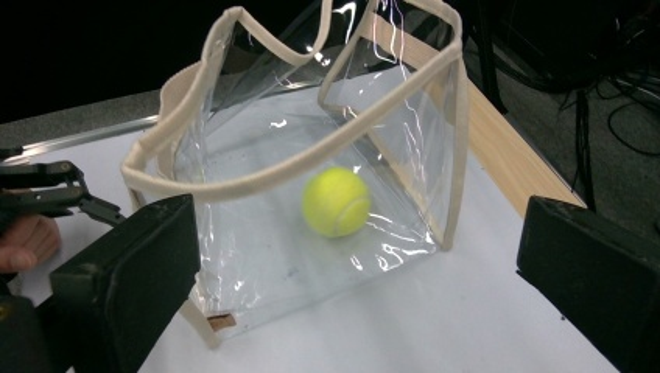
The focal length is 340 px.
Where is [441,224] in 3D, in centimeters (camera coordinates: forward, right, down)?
(36.2, 12.0, 4.2)

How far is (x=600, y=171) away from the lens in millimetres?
1213

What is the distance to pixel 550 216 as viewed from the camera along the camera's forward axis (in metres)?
0.081

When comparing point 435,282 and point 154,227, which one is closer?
point 154,227

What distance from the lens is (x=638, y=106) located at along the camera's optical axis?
1.385 meters

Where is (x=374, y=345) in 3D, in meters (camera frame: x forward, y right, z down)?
(0.300, 0.040, 0.142)

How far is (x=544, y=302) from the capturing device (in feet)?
1.058

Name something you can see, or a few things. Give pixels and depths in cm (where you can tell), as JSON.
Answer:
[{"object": "ball", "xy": [335, 202], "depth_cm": 33.2}, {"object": "bag", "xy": [234, 182]}]

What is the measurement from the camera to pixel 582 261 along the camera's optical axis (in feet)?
0.238

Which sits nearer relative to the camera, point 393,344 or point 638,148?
point 393,344

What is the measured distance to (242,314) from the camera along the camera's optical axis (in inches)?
12.26

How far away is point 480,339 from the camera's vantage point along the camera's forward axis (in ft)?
0.997

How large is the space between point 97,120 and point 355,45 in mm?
1297

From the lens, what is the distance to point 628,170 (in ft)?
3.988

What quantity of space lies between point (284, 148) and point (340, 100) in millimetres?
91

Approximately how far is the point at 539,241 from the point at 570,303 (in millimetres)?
15

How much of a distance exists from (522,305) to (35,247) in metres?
0.437

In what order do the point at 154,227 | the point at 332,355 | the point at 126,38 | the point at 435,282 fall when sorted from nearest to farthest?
the point at 154,227 → the point at 332,355 → the point at 435,282 → the point at 126,38
